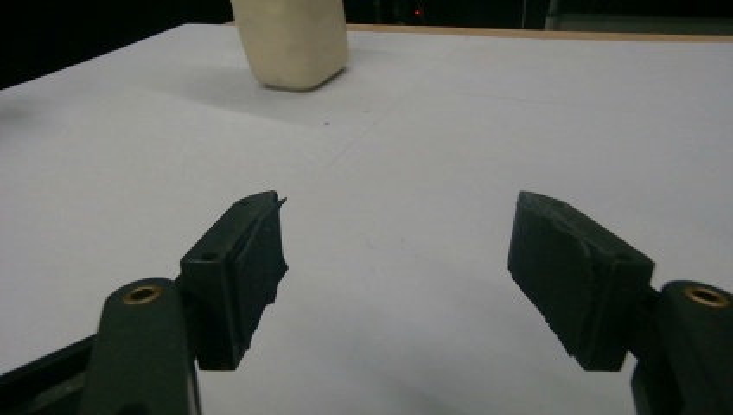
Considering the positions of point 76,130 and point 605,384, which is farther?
point 76,130

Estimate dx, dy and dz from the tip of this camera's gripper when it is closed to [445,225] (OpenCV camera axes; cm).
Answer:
(3.2, 0.3, 8.0)

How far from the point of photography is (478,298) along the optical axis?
158mm

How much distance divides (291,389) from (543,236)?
0.10m

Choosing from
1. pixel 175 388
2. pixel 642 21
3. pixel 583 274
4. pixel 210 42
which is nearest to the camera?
pixel 175 388

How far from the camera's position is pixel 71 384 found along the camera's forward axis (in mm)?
60

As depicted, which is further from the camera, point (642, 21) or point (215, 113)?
point (642, 21)

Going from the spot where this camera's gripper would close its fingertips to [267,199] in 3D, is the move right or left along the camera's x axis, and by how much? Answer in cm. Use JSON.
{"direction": "left", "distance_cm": 3.3}

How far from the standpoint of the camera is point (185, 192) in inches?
9.60

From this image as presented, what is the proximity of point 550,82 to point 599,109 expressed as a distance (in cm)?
5.5

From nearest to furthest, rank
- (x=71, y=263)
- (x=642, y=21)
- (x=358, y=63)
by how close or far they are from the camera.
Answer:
(x=71, y=263), (x=358, y=63), (x=642, y=21)

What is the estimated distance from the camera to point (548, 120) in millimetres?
259

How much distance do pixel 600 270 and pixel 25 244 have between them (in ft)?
0.95

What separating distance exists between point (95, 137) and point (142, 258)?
0.19 meters

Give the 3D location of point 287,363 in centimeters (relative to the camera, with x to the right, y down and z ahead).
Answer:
(-3.0, 6.1, 14.5)

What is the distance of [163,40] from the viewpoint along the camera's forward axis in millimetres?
570

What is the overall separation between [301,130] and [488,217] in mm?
163

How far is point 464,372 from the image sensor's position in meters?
0.14

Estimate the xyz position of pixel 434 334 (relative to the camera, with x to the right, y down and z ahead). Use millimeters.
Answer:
(27, 50, 148)

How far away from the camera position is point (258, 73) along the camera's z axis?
35.6 centimetres

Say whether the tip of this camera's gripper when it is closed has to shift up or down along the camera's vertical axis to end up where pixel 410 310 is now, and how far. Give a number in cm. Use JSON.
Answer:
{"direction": "down", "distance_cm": 3.7}

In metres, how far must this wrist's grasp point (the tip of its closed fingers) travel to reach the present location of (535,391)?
0.08

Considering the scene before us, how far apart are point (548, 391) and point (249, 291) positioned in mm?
109

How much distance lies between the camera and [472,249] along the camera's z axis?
0.585 feet

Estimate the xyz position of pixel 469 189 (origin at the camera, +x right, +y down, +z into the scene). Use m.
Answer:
(0.059, -0.010, 0.213)

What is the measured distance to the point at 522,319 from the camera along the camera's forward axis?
148 mm

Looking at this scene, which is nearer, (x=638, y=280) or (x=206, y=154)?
(x=638, y=280)
